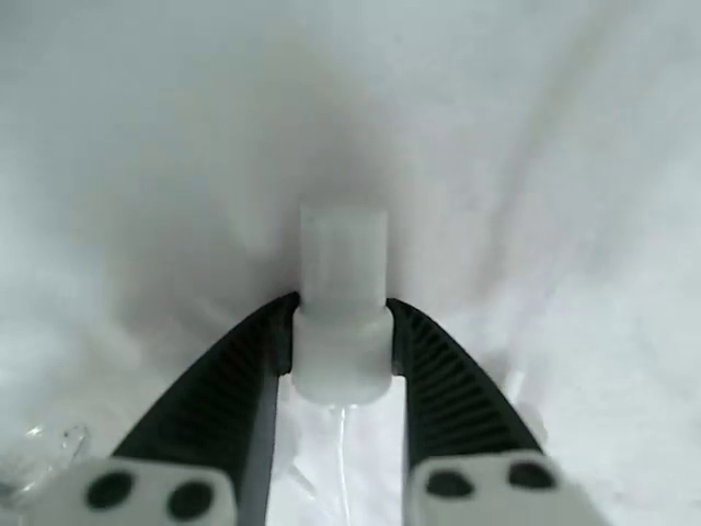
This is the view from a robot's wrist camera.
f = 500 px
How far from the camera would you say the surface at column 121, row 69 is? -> 10.9 cm
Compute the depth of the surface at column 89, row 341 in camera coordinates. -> 13.3 cm
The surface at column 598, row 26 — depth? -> 11.9 cm
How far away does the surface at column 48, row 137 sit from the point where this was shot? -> 11.3 cm
